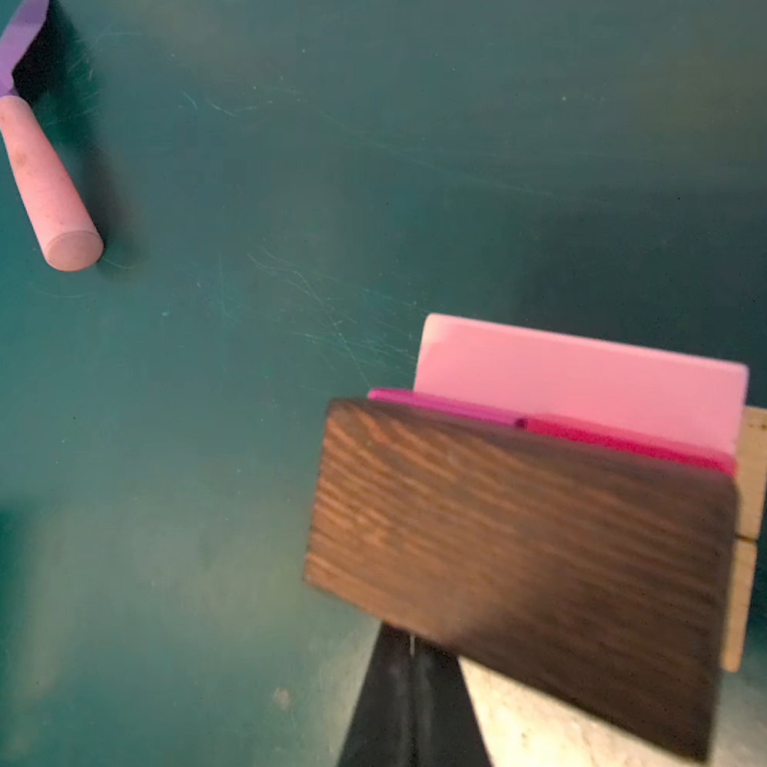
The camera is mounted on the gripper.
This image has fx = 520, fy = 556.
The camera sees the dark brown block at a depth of 2.8 inches.
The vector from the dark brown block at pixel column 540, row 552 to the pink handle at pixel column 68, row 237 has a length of 10.1 inches.
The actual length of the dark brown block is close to 2.3 inches.
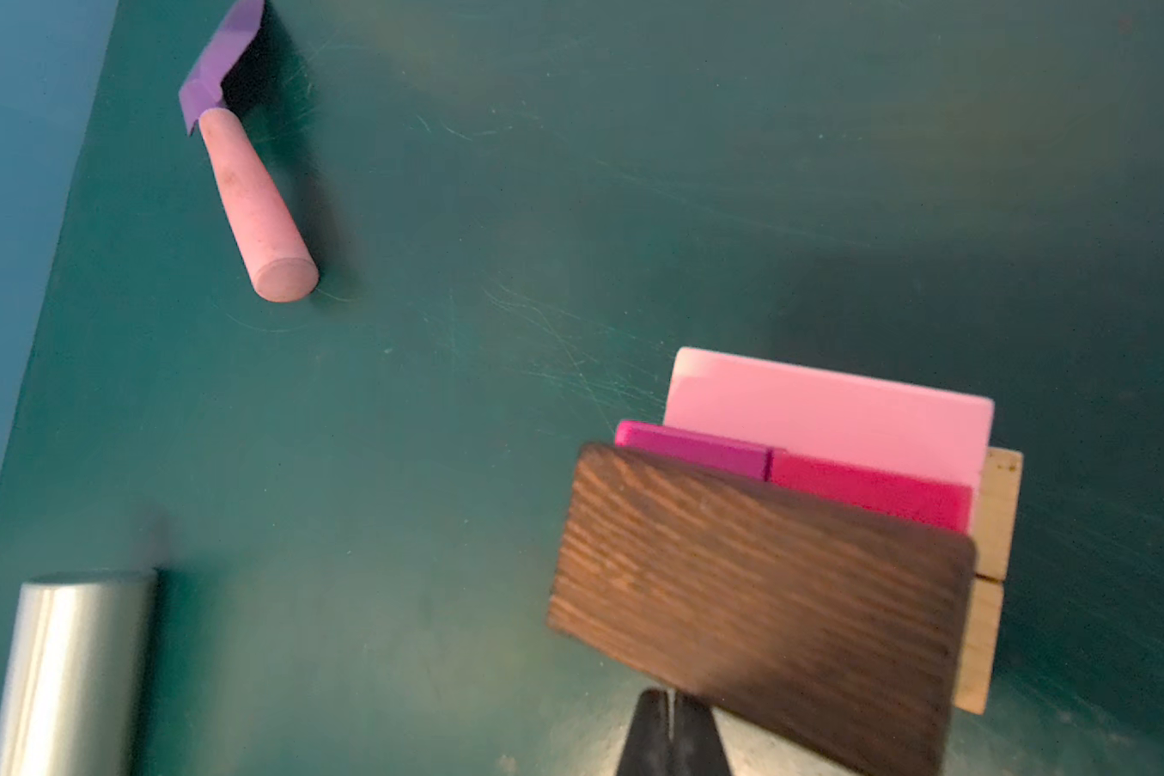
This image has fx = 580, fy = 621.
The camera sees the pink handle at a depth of 9.8 inches.
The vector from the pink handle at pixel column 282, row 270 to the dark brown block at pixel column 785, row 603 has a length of 10.1 inches.
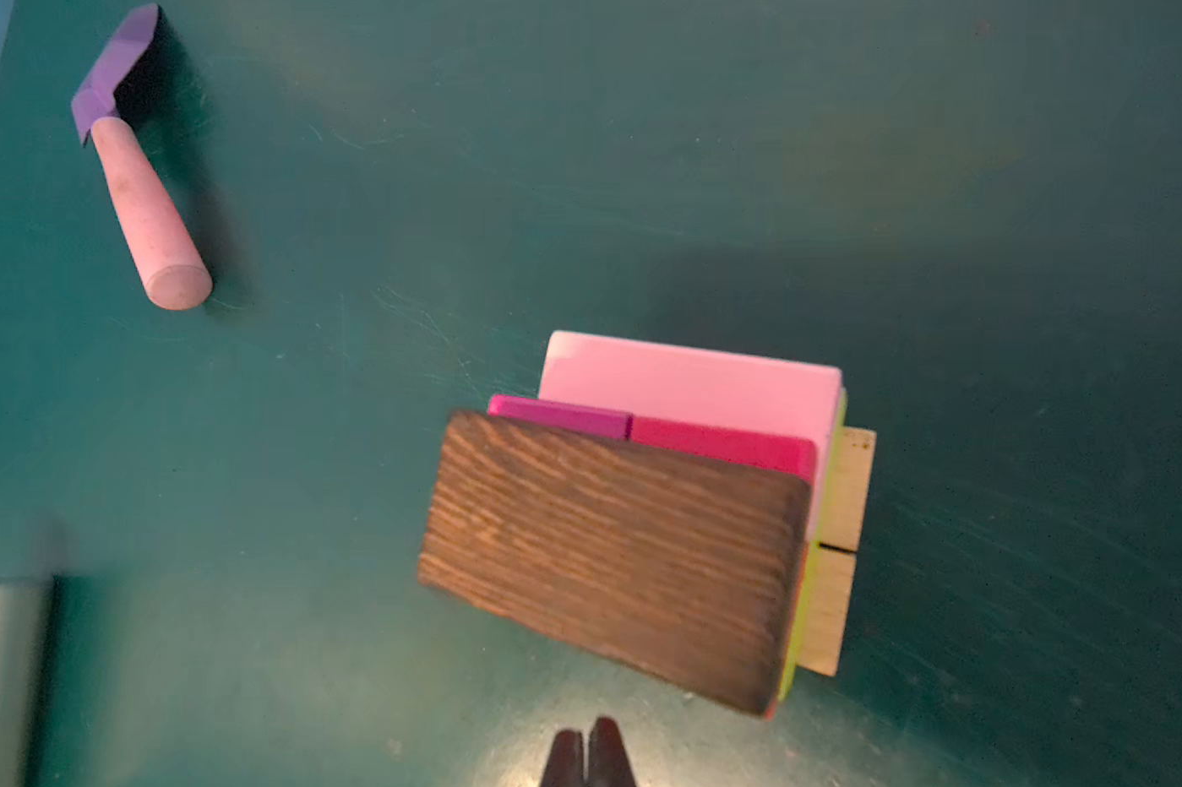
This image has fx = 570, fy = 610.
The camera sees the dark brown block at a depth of 3.3 inches.
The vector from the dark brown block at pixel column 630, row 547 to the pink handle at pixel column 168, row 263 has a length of 10.2 inches.
